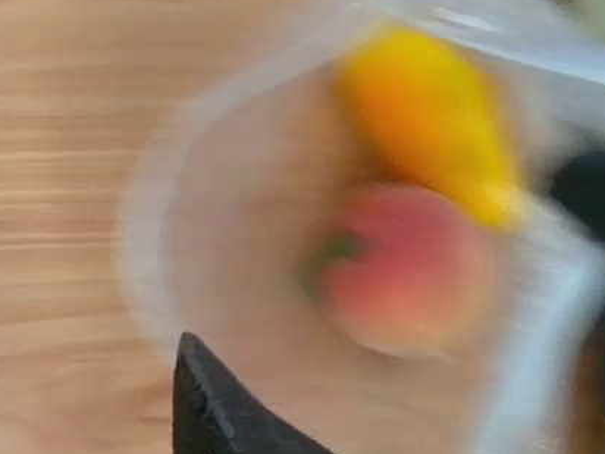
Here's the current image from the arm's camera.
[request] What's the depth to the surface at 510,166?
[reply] 0.464 m
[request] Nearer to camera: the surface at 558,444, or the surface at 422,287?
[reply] the surface at 422,287
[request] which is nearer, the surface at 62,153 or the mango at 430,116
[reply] the surface at 62,153
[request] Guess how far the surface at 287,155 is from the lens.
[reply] 0.463 m
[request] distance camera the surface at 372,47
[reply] 0.474 m
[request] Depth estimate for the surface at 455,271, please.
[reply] 0.439 m
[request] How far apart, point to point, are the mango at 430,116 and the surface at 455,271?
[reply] 0.072 m
